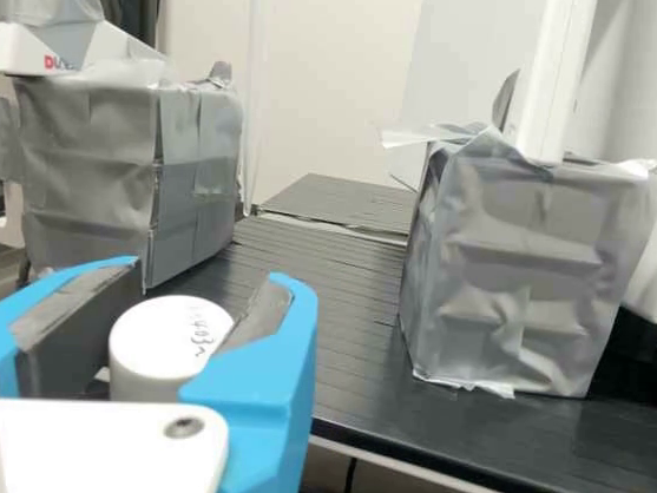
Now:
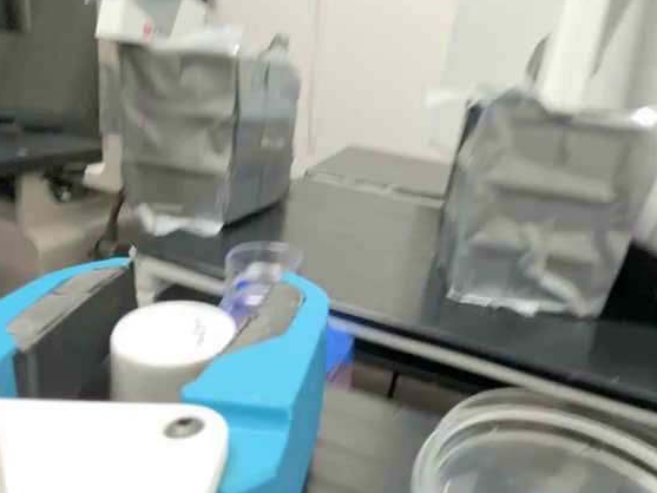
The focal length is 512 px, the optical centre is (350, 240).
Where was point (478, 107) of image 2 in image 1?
[442, 155]
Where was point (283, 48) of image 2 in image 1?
[225, 77]
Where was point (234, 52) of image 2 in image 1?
[152, 88]
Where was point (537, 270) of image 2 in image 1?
[513, 345]
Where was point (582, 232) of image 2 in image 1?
[563, 302]
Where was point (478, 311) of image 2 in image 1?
[449, 394]
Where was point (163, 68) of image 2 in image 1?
[69, 107]
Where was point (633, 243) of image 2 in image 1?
[622, 308]
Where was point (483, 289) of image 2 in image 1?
[452, 367]
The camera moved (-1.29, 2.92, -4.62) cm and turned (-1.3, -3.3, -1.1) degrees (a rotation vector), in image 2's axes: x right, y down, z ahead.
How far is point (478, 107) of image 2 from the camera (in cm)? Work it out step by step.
In image 1: (442, 155)
Lens distortion: small
Without the rotation = (442, 155) rotated by (1.3, 3.3, 1.1) degrees = (475, 144)
Shift in y = 144 − 107 = 37 px
Pixels from centre = 144 − 240 = -96 px
Depth = (focal length × move down − pixels from centre × move ahead) / shift = (512 × 2.92 − (-96) × (-4.62)) / 37 = (1495.04 − 443.52) / 37 = 1051.52 / 37 = 28.4 cm
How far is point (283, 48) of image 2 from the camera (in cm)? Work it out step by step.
In image 1: (225, 77)
Lens distortion: small
Without the rotation = (225, 77) rotated by (1.3, 3.3, 1.1) degrees = (258, 64)
Shift in x = 258 − 283 = -25 px
Pixels from centre = 258 − 350 = -92 px
Depth = (focal length × move right − pixels from centre × move ahead) / shift = (512 × (-1.29) − (-92) × (-4.62)) / (-25) = (-660.48 − 425.04) / (-25) = -1085.52 / (-25) = 43.4 cm
